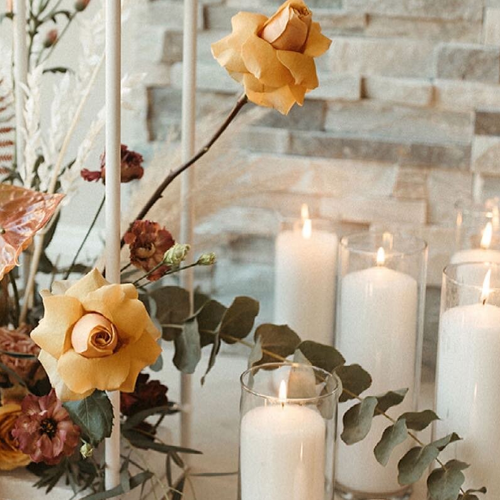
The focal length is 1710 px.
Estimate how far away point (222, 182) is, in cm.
159.5
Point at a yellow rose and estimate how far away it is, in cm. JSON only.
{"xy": [94, 337], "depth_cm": 125.8}
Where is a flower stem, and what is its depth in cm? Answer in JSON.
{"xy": [191, 160], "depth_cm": 143.7}
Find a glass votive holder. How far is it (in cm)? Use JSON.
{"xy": [486, 390], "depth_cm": 145.1}
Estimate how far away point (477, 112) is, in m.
1.807
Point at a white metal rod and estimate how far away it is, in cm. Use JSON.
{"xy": [114, 84], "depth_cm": 131.7}
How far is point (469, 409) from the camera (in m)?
1.458
